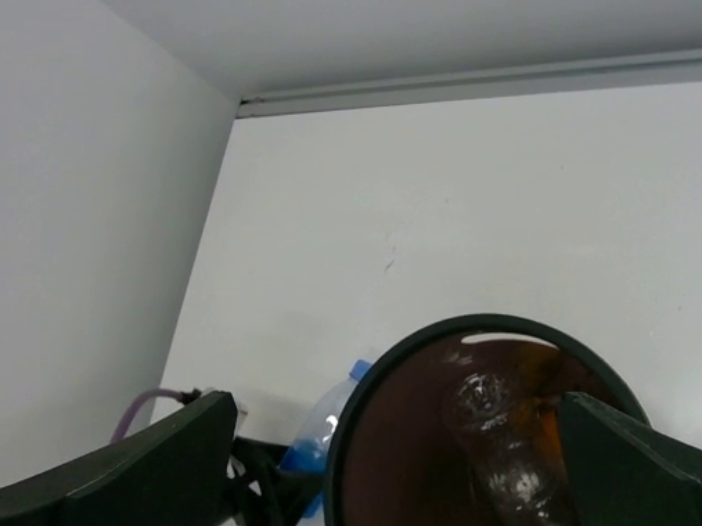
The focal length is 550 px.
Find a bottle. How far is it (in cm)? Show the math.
Location: (492, 415)
Edges: (485, 492), (550, 455)
Apparent size = √((550 − 485)² + (492 − 455)²) = 75 px
True size ≈ 5.7 cm
Distance = focal length × true size / apparent size = 550 × 5.7 / 75 = 41.8 cm
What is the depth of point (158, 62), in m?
0.842
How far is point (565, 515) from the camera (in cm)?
42.2
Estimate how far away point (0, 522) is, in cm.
6.5
